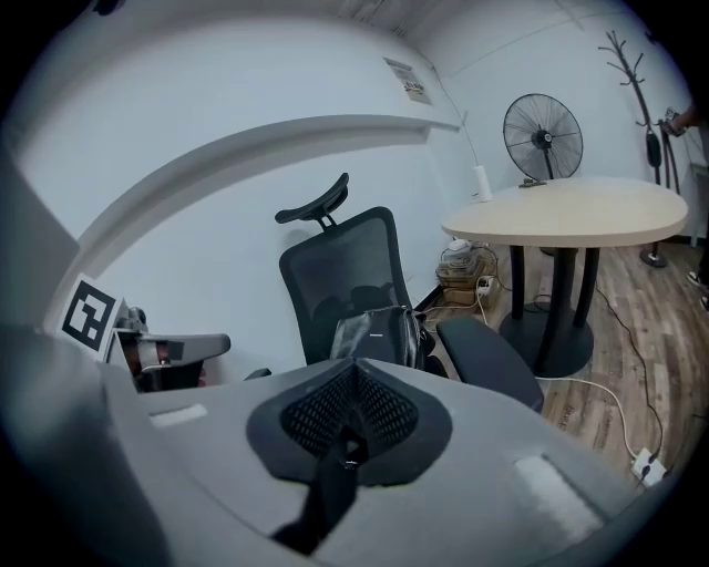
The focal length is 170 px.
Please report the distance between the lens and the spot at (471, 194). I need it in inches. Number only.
61.0
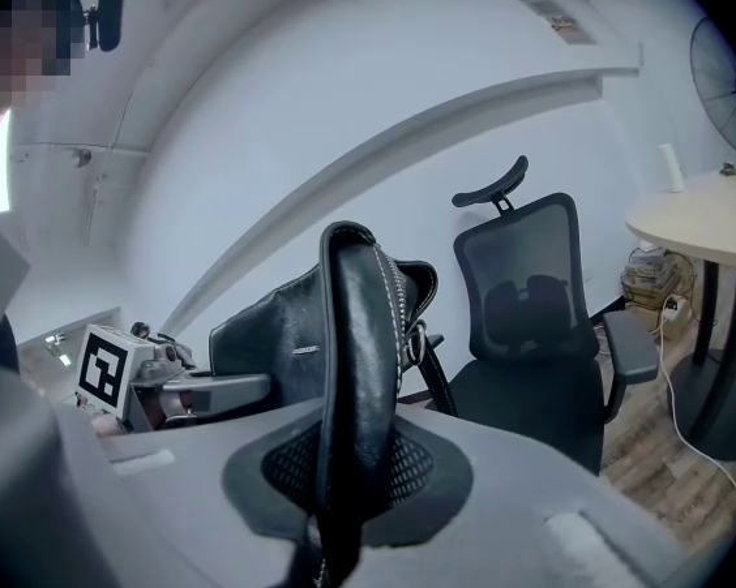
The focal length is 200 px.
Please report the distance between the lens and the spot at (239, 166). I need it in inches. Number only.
38.1
